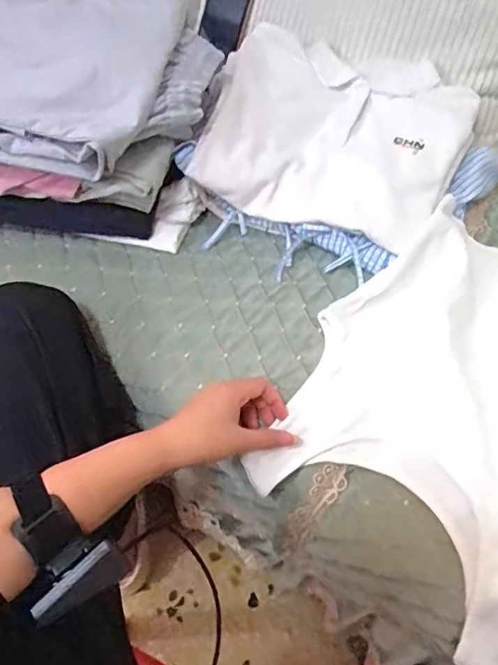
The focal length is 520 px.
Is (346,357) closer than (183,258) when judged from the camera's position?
Yes

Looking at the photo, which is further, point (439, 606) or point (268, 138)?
point (268, 138)

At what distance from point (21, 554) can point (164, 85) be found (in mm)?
508

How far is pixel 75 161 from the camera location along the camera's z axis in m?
0.577

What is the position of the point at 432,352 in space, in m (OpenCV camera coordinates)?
(0.189, 0.021, 0.539)

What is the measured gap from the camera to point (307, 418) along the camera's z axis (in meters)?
0.509

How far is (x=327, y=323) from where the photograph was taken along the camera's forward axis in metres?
0.570

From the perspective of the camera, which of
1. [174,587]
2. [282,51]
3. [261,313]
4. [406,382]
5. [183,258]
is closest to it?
[406,382]

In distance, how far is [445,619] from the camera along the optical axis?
460 mm

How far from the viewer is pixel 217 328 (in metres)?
0.577

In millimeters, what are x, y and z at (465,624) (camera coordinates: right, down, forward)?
(180, 242, 435)

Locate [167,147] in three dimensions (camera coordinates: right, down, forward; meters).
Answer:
(-0.101, -0.227, 0.642)

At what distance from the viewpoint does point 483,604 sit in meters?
0.426

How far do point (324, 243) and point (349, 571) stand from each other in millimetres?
365

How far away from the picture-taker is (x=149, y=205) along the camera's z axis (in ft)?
2.131

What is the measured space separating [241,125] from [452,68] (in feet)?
1.057

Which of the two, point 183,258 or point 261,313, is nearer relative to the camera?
point 261,313

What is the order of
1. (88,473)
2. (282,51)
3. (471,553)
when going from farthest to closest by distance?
(282,51)
(471,553)
(88,473)

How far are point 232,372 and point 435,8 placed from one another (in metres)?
0.601

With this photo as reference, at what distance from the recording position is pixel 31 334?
53.1cm

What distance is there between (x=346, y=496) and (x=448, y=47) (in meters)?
0.631

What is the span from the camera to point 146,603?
0.809 metres

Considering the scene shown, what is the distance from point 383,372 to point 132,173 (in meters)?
0.372
